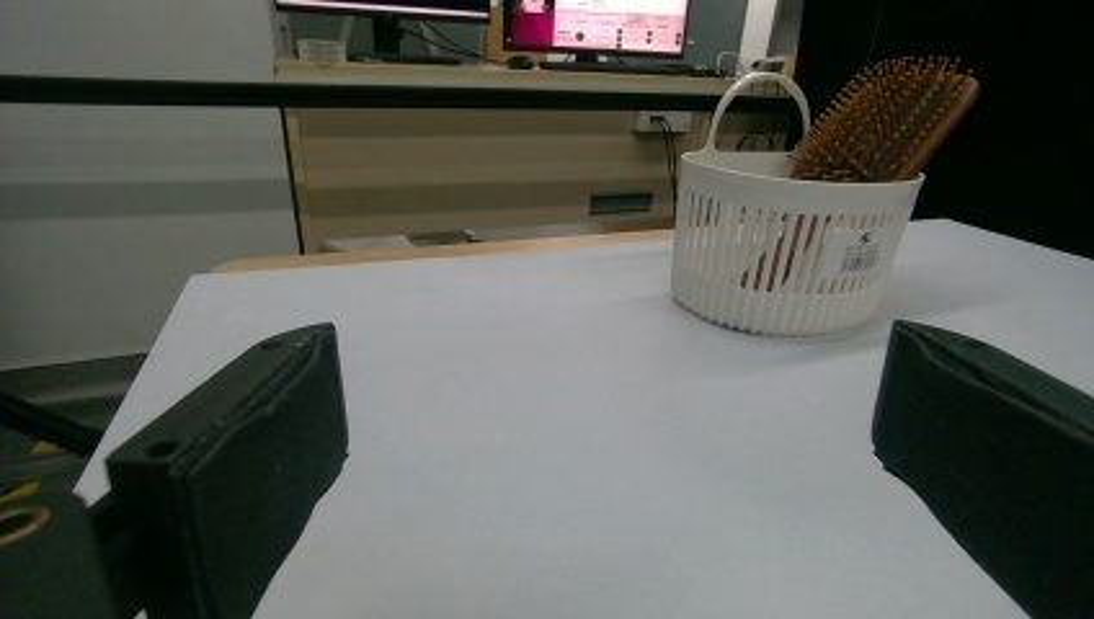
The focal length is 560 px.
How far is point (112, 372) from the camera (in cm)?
131.9
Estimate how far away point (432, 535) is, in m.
0.20
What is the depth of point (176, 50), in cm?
113.0
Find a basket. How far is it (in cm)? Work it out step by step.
Location: (785, 246)
Opposite edges: (681, 174), (894, 251)
Span in the image = sqrt((894 - 681)^2 + (251 - 174)^2) = 226 px
True span ≈ 14.3 cm
Distance = focal length * true span / span in the image = 560 * 14.3 / 226 = 35.4 cm
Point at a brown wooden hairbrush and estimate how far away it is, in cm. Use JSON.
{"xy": [878, 132], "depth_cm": 37.6}
